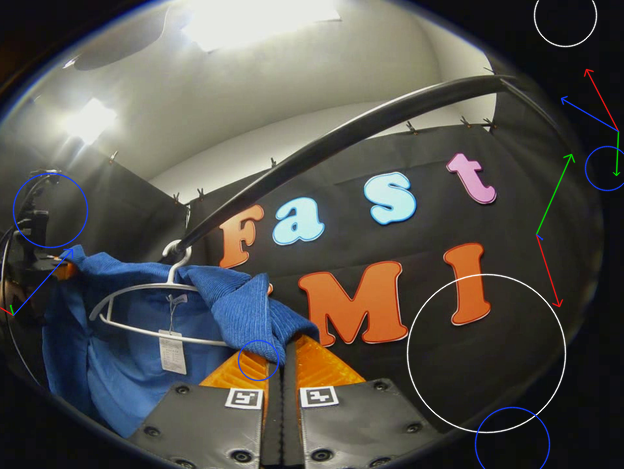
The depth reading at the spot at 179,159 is 2.027 m.
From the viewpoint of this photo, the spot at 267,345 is 0.096 m away.
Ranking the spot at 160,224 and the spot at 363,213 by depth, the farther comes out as the spot at 160,224.
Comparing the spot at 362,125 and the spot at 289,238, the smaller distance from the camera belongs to the spot at 362,125.
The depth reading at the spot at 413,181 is 0.855 m.
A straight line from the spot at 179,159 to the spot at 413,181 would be 2.485 m long.
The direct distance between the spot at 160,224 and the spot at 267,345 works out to 1.279 m.
